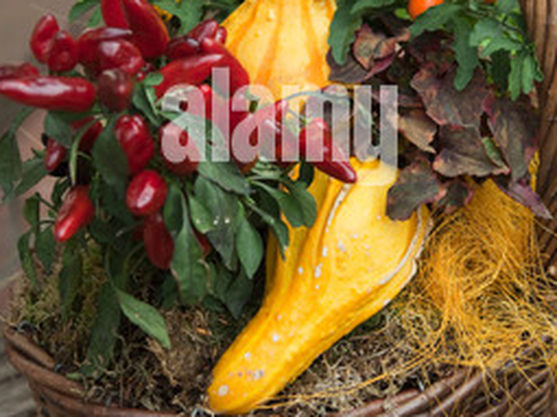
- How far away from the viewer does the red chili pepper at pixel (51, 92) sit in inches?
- approximately 31.8 inches
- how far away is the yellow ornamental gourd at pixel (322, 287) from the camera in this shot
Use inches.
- approximately 35.5 inches
